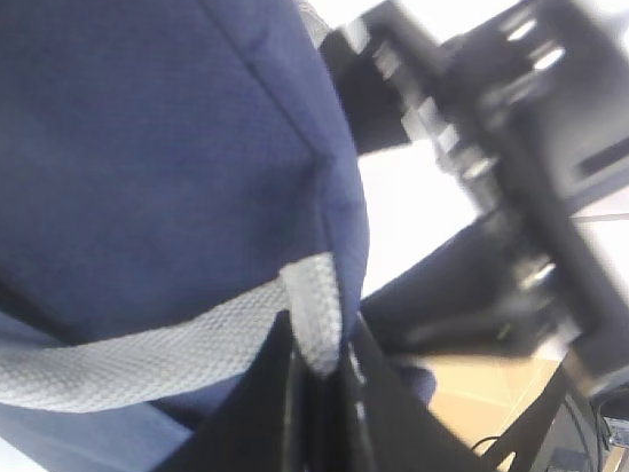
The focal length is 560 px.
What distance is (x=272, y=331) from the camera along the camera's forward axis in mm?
106

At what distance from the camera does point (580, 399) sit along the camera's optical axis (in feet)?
1.96

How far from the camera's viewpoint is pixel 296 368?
3.70 inches

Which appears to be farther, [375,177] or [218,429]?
[375,177]

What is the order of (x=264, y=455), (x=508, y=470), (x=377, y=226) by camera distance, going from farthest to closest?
(x=508, y=470) > (x=377, y=226) > (x=264, y=455)

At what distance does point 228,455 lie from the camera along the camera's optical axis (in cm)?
7.0

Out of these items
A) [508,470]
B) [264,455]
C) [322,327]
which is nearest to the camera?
[264,455]

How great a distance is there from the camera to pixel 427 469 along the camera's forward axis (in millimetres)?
67

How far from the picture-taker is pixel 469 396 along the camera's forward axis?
1.67 metres

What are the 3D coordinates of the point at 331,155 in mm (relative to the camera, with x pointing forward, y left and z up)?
(117, -4, 17)

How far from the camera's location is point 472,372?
167.9 cm

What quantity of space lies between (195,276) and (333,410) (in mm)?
53

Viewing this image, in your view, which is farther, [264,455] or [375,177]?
[375,177]

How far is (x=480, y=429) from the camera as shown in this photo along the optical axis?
1.69 m

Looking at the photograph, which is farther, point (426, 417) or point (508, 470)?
point (508, 470)

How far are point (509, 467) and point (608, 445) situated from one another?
0.377ft

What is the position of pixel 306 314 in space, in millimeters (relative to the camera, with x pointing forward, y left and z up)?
(105, 1, -14)

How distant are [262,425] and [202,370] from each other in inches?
1.99

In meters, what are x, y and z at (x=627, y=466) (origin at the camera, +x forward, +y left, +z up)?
(0.626, -0.334, -0.246)

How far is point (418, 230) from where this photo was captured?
454 mm

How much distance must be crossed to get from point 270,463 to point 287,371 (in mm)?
24

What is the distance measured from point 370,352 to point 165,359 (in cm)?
5.2
